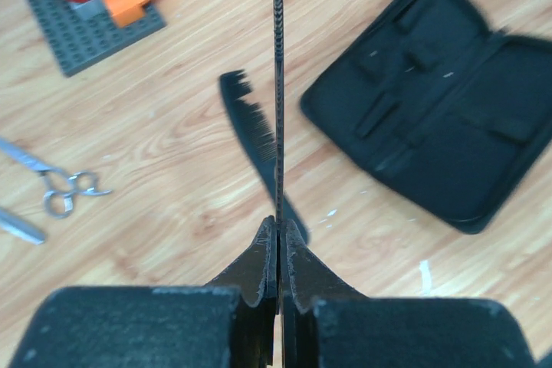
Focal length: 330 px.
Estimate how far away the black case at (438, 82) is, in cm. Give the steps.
Real span ≈ 20.3 cm
Endpoints: (368, 28), (537, 158)
Span in pixels = √((537 − 368)² + (158 − 28)²) = 213 px
Depth = focal length × real span ÷ span in pixels = 330 × 20.3 ÷ 213 = 31.5 cm
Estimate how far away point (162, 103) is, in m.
0.360
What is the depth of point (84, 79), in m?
0.371
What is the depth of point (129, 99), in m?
0.363
